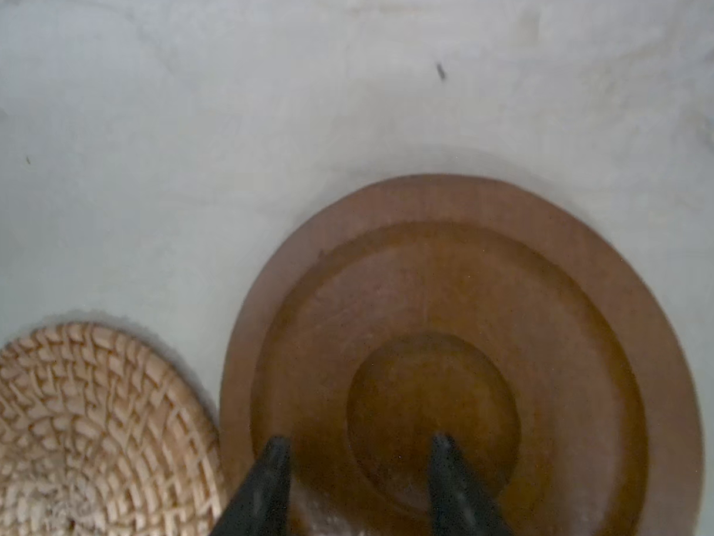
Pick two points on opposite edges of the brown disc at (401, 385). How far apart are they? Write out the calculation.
Actual size ~ 10.8 cm
Edge pixels: (223, 385), (692, 385)
Apparent size = 692 - 223 = 469 px
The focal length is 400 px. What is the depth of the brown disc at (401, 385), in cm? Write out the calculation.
Distance = focal length * actual size / apparent size = 400 * 10.8 / 469 = 9.2 cm
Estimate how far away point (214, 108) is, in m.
0.121
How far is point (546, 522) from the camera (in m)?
0.087
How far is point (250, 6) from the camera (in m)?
0.121
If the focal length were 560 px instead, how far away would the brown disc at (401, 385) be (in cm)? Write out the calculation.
Distance = focal length * actual size / apparent size = 560 * 10.8 / 469 = 12.9 cm
